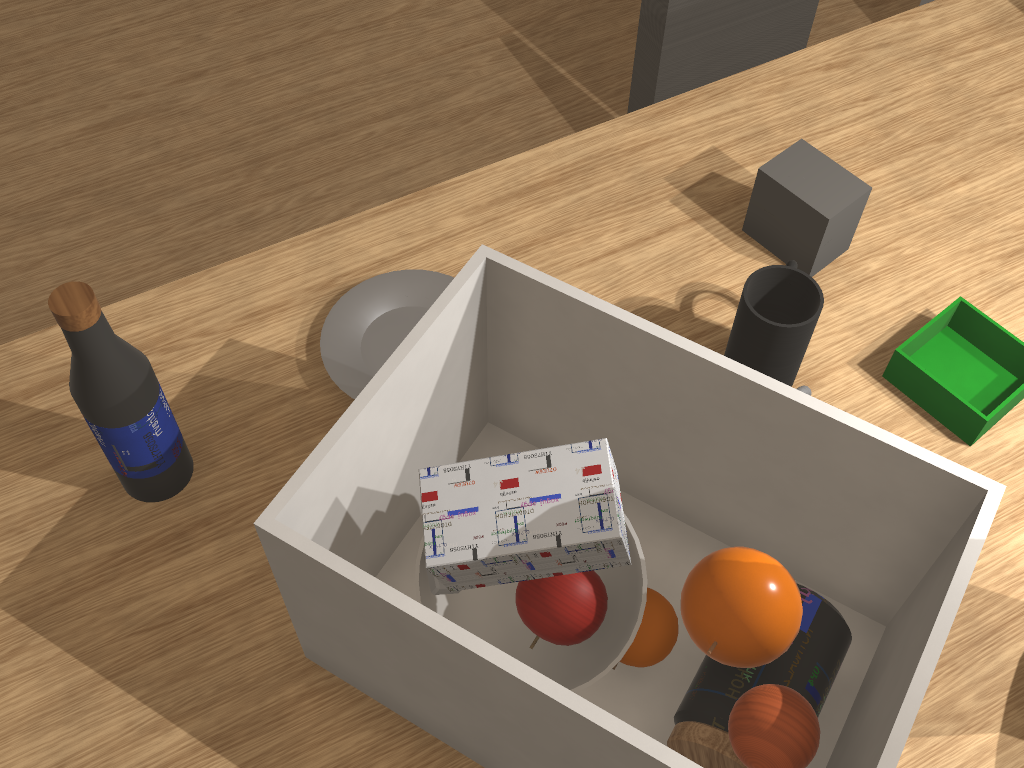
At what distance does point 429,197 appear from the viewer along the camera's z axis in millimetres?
1118

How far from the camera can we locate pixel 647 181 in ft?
3.722

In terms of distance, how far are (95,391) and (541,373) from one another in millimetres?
328

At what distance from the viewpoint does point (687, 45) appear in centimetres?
204.0

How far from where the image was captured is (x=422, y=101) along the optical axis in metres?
2.252

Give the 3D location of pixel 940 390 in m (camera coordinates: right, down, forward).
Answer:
(0.367, 0.006, 0.949)

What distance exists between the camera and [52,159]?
2.146 m

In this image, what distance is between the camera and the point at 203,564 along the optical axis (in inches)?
34.95

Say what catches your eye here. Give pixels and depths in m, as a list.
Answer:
- bottle (121, 399): 0.803 m
- block (805, 207): 1.008 m

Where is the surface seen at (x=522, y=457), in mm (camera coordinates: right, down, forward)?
(7, 47, 710)

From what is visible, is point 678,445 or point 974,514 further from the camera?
point 678,445

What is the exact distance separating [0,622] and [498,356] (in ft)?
1.433

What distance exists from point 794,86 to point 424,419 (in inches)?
25.66

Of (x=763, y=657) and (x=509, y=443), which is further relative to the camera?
(x=509, y=443)

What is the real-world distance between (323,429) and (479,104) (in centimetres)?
142.6

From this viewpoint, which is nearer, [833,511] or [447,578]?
[447,578]

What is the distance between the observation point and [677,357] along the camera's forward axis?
29.59 inches

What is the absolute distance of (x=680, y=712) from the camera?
0.764 metres
